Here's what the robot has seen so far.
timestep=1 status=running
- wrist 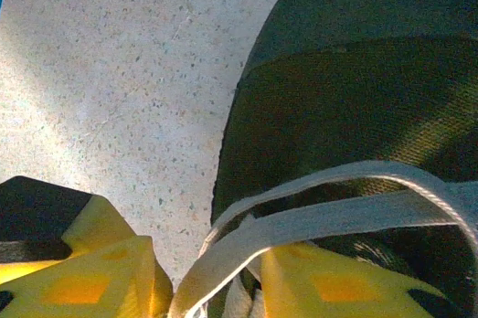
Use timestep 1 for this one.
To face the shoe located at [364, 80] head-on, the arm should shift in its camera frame up.
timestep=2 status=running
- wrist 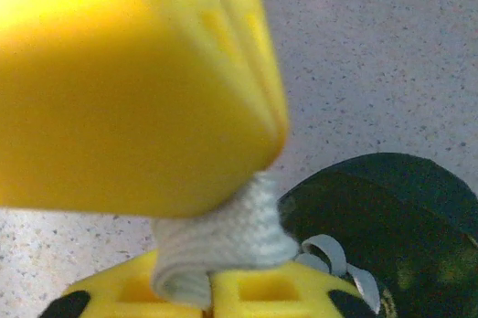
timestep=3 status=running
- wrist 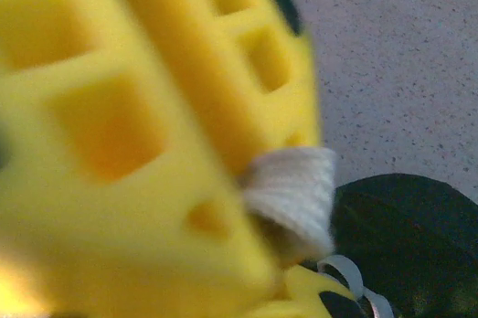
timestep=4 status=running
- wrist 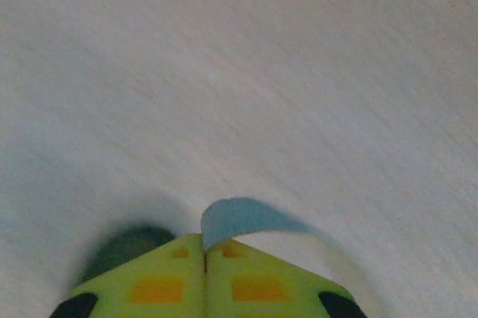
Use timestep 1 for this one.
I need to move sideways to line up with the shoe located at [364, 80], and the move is 0.047 m right.
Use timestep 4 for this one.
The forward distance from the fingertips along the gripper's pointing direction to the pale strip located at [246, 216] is 0.163 m.
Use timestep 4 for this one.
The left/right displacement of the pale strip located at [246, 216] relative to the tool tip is 0.035 m right.
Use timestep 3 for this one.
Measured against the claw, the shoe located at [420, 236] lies right.
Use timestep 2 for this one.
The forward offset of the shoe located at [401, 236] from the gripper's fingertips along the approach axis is 0.063 m.
